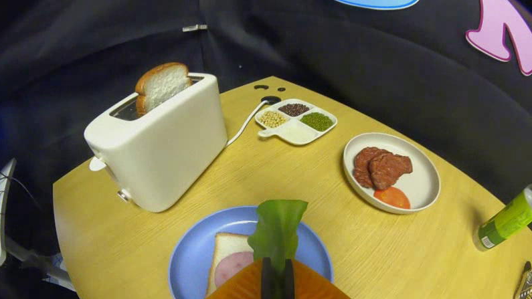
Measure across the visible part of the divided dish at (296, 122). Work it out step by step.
Actual span ≈ 16.9 cm
Edges: (258, 113), (330, 130)
Apparent span = √((330 - 258)² + (130 - 113)²) = 74 px
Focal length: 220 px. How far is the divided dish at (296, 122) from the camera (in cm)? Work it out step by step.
Depth = focal length × actual span / apparent span = 220 × 16.9 / 74 = 50.2 cm
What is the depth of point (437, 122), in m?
0.420
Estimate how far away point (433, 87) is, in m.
0.374
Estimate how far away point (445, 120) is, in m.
0.400
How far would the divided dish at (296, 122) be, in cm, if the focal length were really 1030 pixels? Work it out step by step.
Depth = focal length × actual span / apparent span = 1030 × 16.9 / 74 = 235.2 cm
